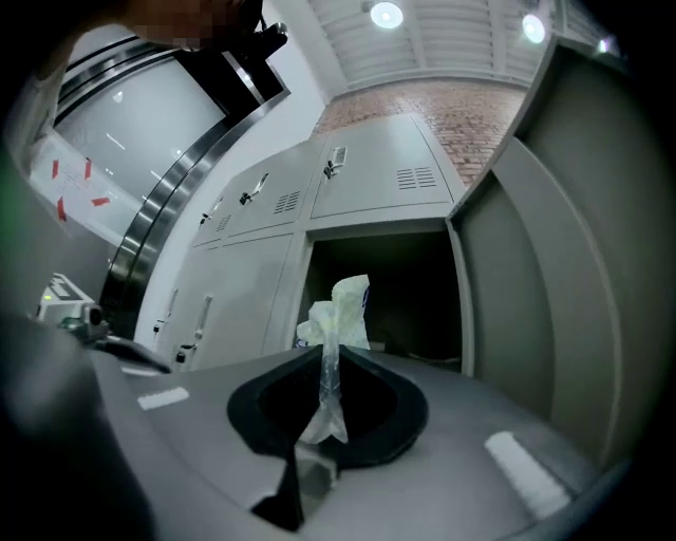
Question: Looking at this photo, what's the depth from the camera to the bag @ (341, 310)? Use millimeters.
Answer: approx. 112 mm

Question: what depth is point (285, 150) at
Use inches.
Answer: approx. 21.8 in

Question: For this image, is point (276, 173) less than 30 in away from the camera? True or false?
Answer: true

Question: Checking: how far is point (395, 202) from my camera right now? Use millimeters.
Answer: approx. 253 mm

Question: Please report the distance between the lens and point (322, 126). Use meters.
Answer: approx. 1.581 m

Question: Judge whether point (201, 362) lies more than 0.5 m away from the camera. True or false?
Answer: false

